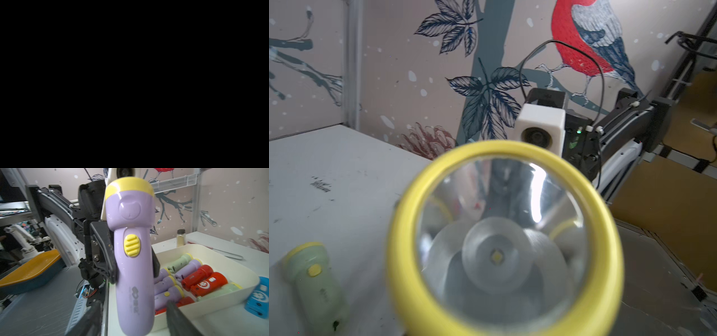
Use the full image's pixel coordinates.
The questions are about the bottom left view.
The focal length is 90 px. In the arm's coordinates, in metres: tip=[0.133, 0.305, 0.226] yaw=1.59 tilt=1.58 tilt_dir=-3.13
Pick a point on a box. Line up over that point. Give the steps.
Box: pixel (227, 298)
Going straight down, the gripper lands at: (134, 304)
Error right in the image ~ 0.211 m
Error up in the image ~ 0.101 m
Image right, in the arm's axes = (cos(yaw), sin(yaw)) = (cos(1.59), sin(1.59)) = (-0.019, 1.000)
Image up, in the arm's axes = (-sin(yaw), cos(yaw)) = (-1.000, -0.019)
Move = error right * image right + error up * image up = 0.211 * (-0.019, 1.000) + 0.101 * (-1.000, -0.019) = (-0.105, 0.209) m
New position = tip + move = (0.133, 0.305) + (-0.105, 0.209) = (0.028, 0.514) m
Distance to move = sqrt((-0.105)**2 + 0.209**2) = 0.234 m
Lined up before the move (within 0.02 m)? 0.234 >= 0.02, so no
